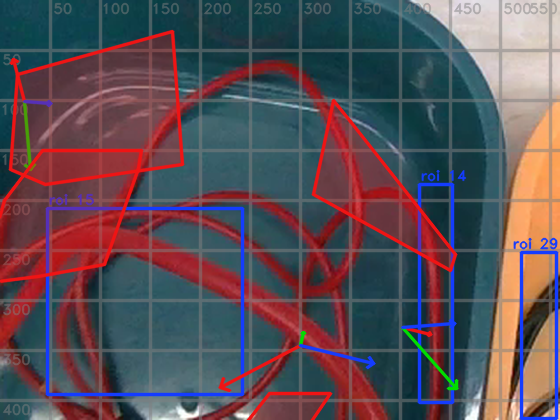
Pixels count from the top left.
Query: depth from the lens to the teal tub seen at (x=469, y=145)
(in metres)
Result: 0.18
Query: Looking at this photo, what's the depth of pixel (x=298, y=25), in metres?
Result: 0.20
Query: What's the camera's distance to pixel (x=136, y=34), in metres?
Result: 0.22
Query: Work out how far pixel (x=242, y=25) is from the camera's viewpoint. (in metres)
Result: 0.21
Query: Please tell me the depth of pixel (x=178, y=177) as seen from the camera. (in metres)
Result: 0.24
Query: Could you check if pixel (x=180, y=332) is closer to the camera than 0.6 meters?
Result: Yes.
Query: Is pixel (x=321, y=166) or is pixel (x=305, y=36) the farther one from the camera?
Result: pixel (x=321, y=166)
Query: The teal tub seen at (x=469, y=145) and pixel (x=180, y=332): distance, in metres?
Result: 0.11
